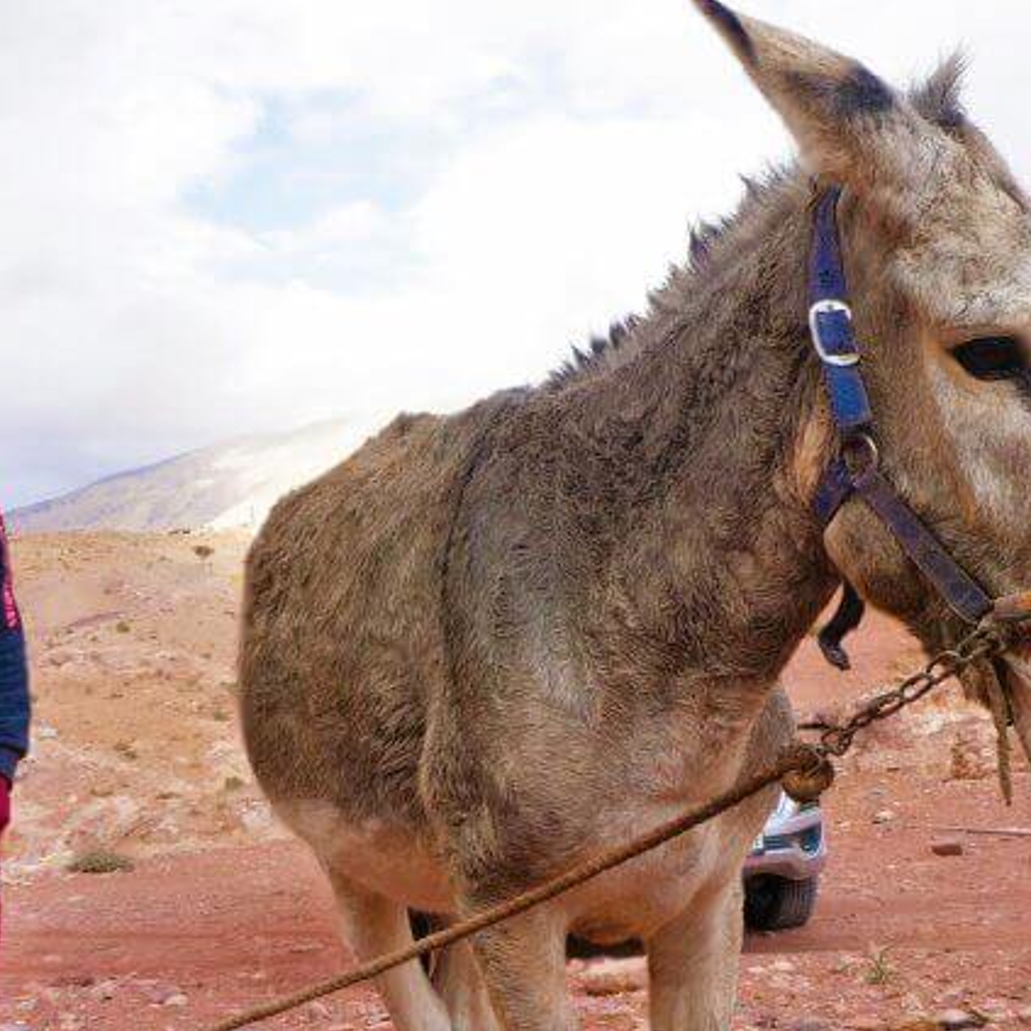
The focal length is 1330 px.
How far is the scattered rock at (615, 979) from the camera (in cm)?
701.2
